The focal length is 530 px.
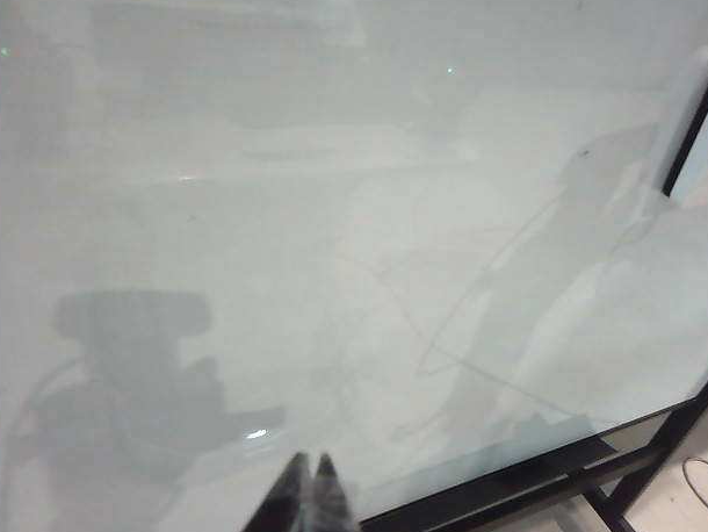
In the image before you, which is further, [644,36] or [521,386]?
[521,386]

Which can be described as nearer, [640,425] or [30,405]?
[30,405]

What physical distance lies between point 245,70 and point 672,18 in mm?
304

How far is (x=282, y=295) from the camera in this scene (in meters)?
0.367

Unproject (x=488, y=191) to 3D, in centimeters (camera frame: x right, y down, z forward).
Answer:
(10.0, -5.6, 39.1)

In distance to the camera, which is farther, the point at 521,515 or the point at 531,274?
the point at 521,515

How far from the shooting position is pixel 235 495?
48.1 centimetres

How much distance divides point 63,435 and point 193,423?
8.6cm

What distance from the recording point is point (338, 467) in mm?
532

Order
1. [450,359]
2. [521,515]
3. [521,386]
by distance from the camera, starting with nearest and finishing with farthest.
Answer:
[450,359]
[521,386]
[521,515]

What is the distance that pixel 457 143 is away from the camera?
35.2 cm

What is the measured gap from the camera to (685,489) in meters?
1.319

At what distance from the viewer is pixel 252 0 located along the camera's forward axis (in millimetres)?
250

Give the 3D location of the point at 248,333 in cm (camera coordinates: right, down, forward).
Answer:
(-7.4, 4.8, 37.5)

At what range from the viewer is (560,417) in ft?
2.299

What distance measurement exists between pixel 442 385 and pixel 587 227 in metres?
0.204

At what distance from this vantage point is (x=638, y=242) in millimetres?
520

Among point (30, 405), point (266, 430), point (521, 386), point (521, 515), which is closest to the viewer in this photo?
point (30, 405)

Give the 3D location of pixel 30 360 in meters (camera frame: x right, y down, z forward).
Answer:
(-0.189, 0.055, 0.313)

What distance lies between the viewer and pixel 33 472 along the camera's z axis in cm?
36.3

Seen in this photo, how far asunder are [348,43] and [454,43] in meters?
0.067

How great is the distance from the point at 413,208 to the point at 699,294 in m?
0.493

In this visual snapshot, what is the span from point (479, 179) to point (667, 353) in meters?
0.526
